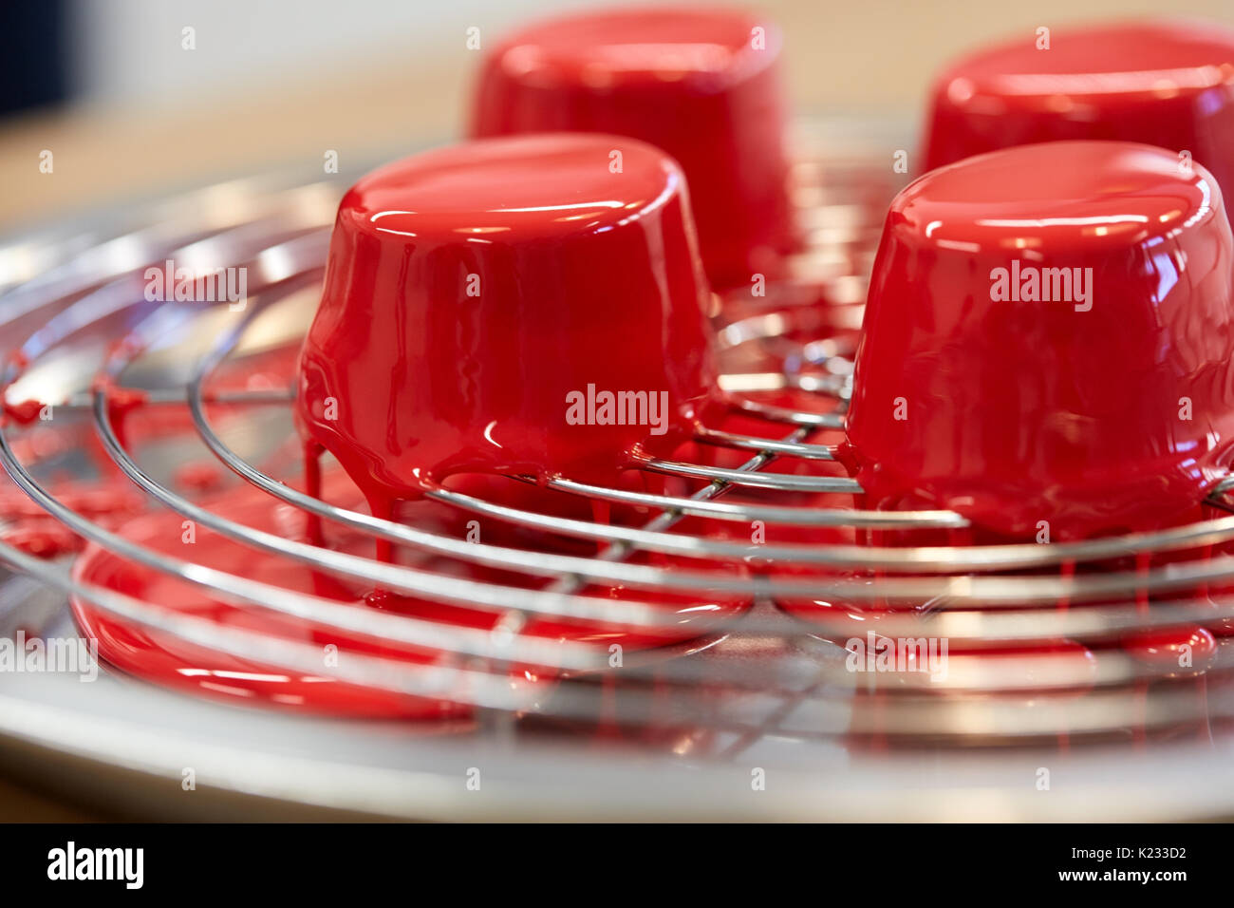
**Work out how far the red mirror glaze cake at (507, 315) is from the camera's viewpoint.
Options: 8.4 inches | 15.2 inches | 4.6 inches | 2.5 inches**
15.2 inches

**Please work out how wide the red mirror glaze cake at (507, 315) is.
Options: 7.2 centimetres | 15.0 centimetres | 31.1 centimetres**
7.2 centimetres

